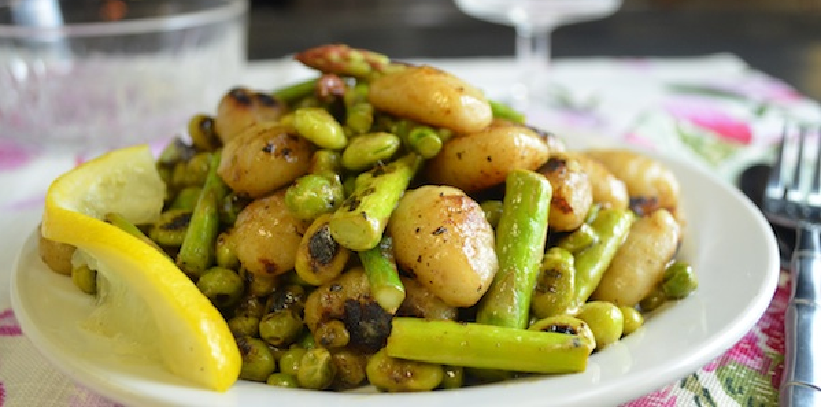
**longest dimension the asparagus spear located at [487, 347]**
4.6 cm.

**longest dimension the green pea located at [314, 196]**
1.5 cm.

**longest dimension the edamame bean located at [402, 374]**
1.8 cm.

